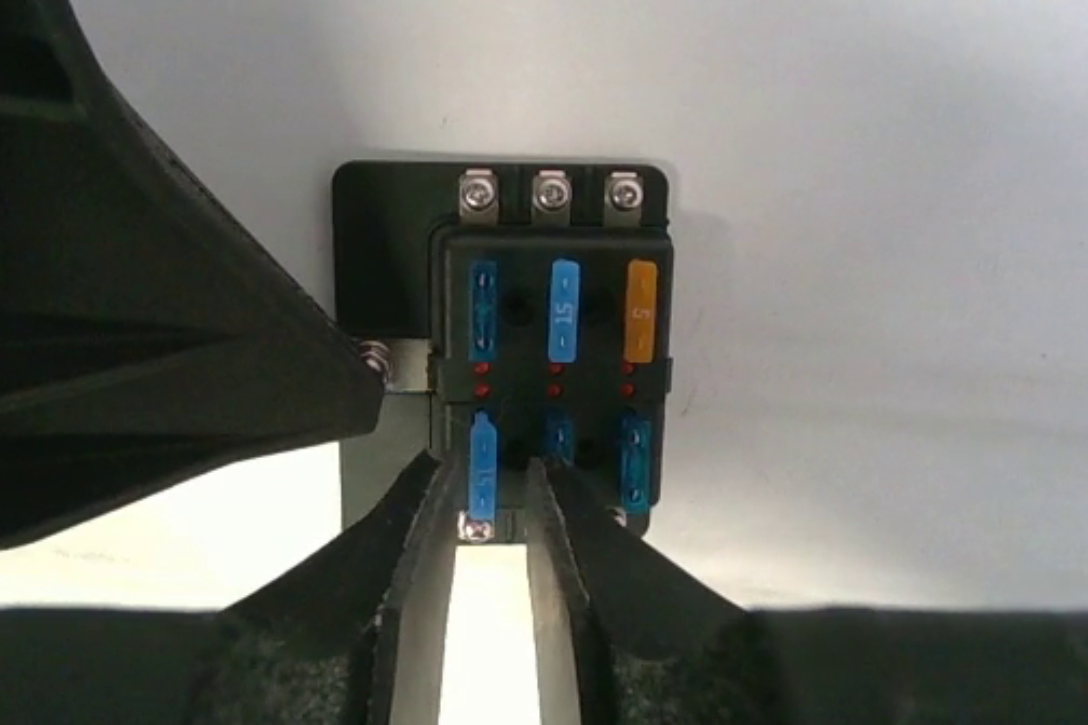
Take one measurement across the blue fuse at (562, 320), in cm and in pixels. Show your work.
Physical size ≈ 2.1 cm
Edge pixels: (561, 363), (565, 260)
Size in the image = sqrt((565 - 561)^2 + (363 - 260)^2) = 103 px
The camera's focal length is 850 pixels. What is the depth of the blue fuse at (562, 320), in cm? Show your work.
Distance from the camera = focal length * physical size / size in the image = 850 * 2.1 / 103 = 17.3 cm
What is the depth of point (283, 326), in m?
0.141
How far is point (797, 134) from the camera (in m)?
0.184
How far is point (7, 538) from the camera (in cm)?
11.5
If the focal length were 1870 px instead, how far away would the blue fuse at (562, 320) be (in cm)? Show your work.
Distance from the camera = focal length * physical size / size in the image = 1870 * 2.1 / 103 = 38.1 cm
